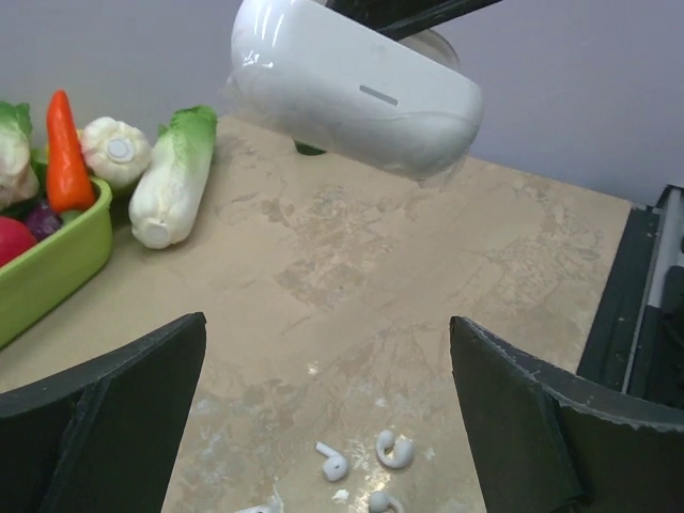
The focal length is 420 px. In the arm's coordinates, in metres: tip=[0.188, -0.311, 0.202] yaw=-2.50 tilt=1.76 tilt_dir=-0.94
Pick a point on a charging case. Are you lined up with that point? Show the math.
Charging case: at (319, 79)
Where the gripper would land if it went straight down: (325, 328)
Gap right in the picture ≈ 0.005 m
Gap up in the picture ≈ -0.006 m, ignoring height (the point only appears above the landing spot because of the viewpoint)
Picture right, in the arm's axes = (cos(yaw), sin(yaw)) = (cos(-2.50), sin(-2.50)) = (-0.801, -0.598)
Picture up, in the arm's axes = (-sin(yaw), cos(yaw)) = (0.598, -0.801)
Move = gap right × picture right + gap up × picture up = 0.005 × (-0.801, -0.598) + (-0.006) × (0.598, -0.801) = (-0.008, 0.002) m
New position = tip + move = (0.188, -0.311) + (-0.008, 0.002) = (0.180, -0.309) m
Length of the move = √((-0.008)² + 0.002²) = 0.008 m
Lined up (within 0.02 m)? 0.008 < 0.02, so yes
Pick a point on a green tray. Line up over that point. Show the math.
Green tray: at (53, 269)
Where the gripper would land if it went straight down: (325, 328)
Gap right in the picture ≈ -0.275 m
Gap up in the picture ≈ 0.205 m
Picture right, in the arm's axes = (cos(yaw), sin(yaw)) = (cos(-2.50), sin(-2.50)) = (-0.801, -0.598)
Picture up, in the arm's axes = (-sin(yaw), cos(yaw)) = (0.598, -0.801)
Move = gap right × picture right + gap up × picture up = -0.275 × (-0.801, -0.598) + 0.205 × (0.598, -0.801) = (0.343, 0.000) m
New position = tip + move = (0.188, -0.311) + (0.343, 0.000) = (0.531, -0.311) m
Length of the move = √(0.343² + 0.000²) = 0.343 m
Lined up before the move (within 0.02 m)? 0.343 ≥ 0.02, so no
